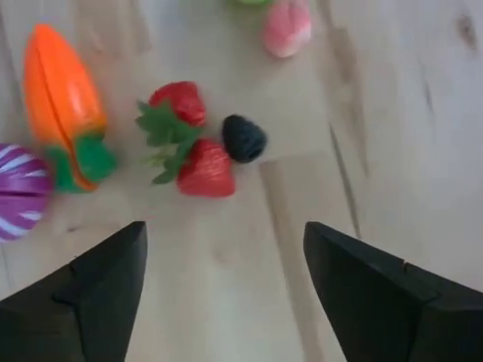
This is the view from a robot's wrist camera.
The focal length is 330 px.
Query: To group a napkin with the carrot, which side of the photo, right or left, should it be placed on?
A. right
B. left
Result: B.
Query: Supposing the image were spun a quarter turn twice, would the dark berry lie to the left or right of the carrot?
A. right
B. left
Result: B.
